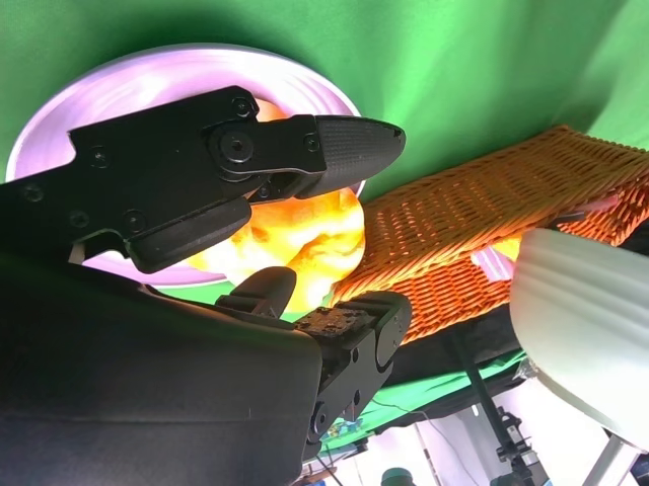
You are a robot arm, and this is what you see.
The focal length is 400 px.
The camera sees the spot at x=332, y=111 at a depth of 22.3 centimeters.
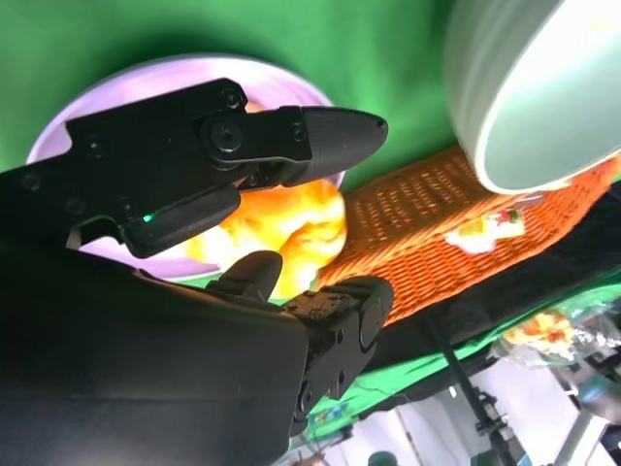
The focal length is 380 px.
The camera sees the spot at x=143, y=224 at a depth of 6.9 centimeters.
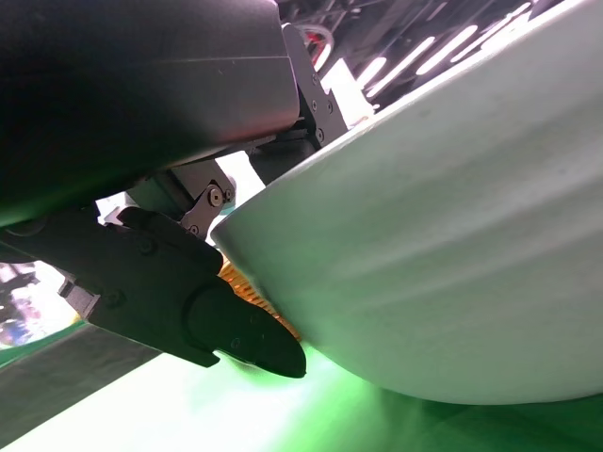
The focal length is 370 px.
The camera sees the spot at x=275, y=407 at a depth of 20.1 centimeters.
